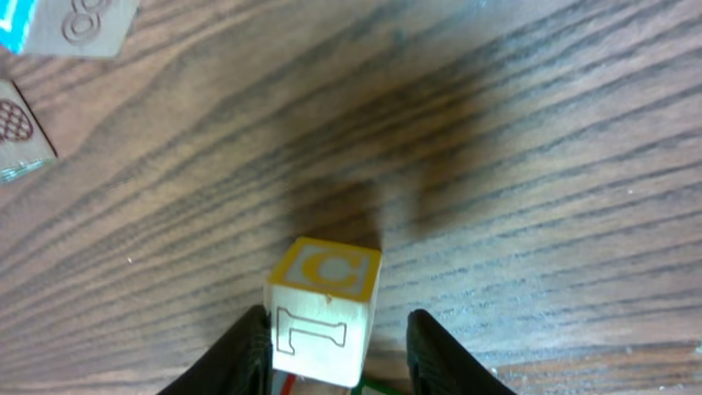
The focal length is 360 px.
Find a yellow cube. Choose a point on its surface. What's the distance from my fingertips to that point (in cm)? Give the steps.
Where the fingertips would meet: pixel (346, 326), depth ≈ 9.5 cm
Yellow cube: pixel (323, 281), depth ≈ 9.4 cm
Forward = object depth - fingertip depth = 9.4 - 9.5 = -0.1 cm
Right of the fingertips ≈ -0.6 cm
Down from the fingertips ≈ -1.2 cm
Straight-line distance = √(forward² + right² + down²) = √((-0.1)² + (-0.6)² + (-1.2)²) = 1.3 cm
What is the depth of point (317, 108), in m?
0.109
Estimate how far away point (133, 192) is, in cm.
13.4
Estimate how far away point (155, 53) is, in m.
0.114
